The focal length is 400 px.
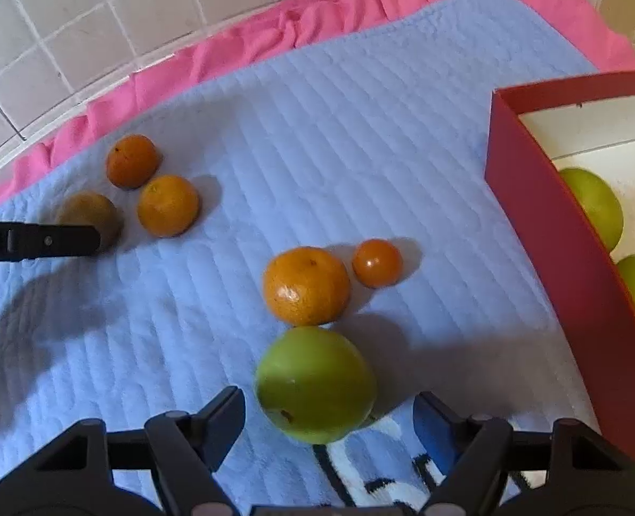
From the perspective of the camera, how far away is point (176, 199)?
0.221 m

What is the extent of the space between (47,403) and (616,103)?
390 millimetres

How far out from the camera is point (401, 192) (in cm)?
22.3

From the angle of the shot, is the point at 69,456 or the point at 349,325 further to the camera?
the point at 349,325

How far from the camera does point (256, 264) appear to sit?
214mm

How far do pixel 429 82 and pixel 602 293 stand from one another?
20.9 cm

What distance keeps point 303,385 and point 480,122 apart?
20.8 cm

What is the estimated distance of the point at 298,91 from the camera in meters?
0.289

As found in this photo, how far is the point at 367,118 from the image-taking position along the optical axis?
0.260 meters

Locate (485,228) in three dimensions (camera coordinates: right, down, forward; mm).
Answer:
(91, -18, 203)

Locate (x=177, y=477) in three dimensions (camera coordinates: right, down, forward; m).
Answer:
(-0.026, 0.039, 0.061)

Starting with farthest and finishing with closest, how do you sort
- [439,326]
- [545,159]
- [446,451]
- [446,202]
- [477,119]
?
[477,119]
[446,202]
[439,326]
[545,159]
[446,451]

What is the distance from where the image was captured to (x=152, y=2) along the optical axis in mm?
291

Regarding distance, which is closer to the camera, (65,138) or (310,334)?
(310,334)

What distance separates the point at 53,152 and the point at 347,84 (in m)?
0.272

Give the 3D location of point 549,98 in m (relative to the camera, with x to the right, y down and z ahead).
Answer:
(0.122, -0.089, 0.175)

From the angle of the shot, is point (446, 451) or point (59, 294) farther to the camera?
point (59, 294)

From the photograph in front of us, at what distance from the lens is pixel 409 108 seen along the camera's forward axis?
0.259 metres

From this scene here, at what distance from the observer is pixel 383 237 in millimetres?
209

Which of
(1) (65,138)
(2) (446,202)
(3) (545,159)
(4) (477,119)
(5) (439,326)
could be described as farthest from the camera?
(1) (65,138)

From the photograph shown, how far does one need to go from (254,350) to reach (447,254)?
109mm

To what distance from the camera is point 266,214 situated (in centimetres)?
23.0

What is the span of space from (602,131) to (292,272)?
0.703 feet
